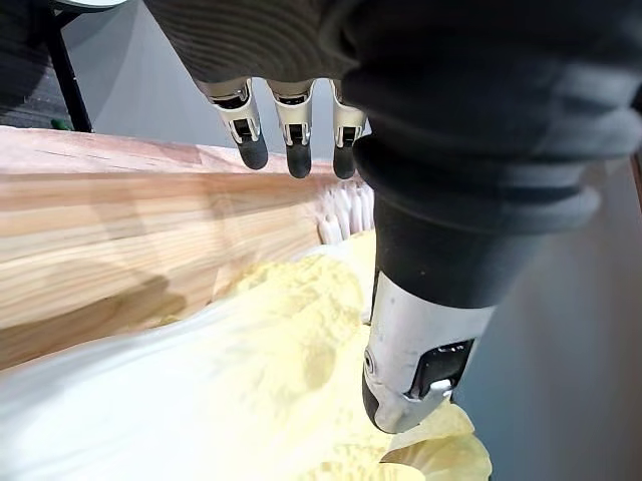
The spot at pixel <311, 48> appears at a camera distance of 69 millimetres.
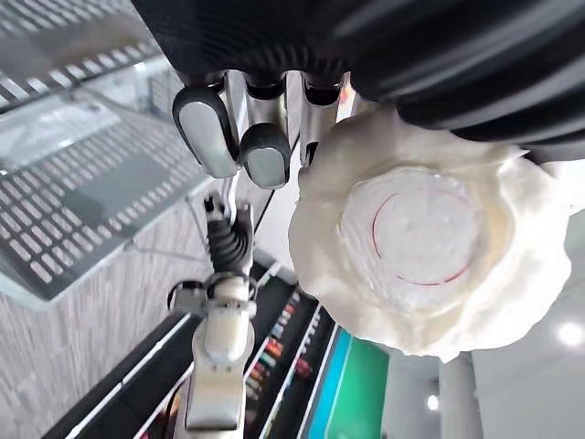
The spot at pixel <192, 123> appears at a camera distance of 90 millimetres.
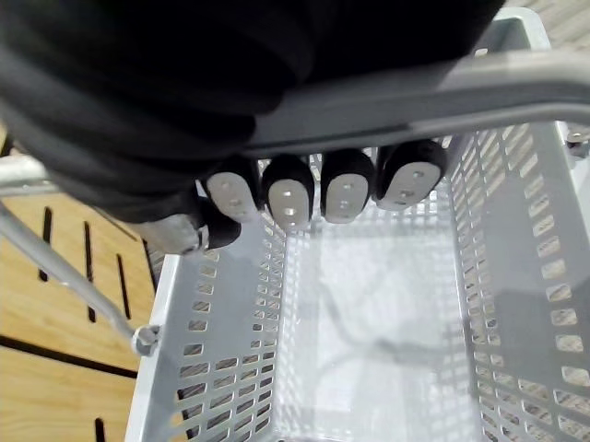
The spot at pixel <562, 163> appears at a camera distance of 135 millimetres.
